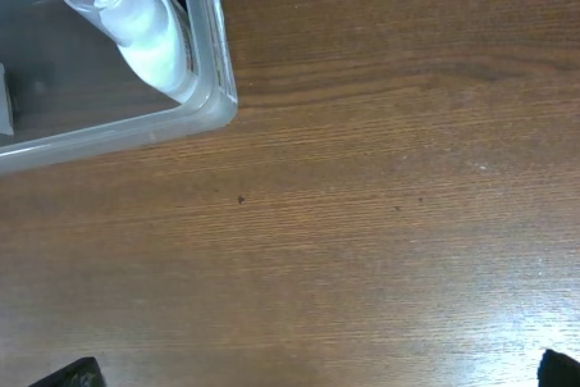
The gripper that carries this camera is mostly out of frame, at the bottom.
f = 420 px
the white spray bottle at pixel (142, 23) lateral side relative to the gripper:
left
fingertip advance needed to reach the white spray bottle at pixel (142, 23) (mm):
140
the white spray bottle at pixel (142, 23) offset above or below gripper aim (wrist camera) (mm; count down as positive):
-78
